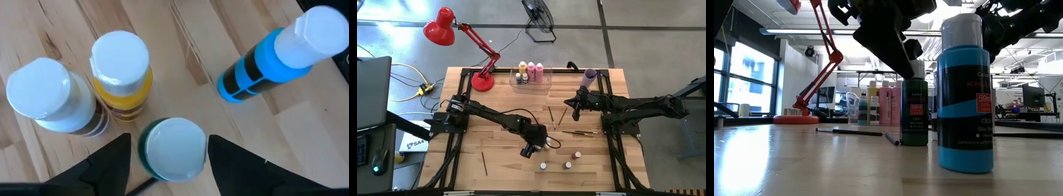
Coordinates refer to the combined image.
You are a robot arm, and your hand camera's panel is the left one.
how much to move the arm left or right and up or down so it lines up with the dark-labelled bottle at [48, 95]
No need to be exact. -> Move the gripper 0.05m to the left and 0.03m up.
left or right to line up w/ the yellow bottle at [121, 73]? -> The answer is left.
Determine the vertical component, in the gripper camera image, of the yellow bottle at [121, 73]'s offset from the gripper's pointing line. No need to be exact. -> 0.04m up.
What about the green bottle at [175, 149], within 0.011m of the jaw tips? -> no
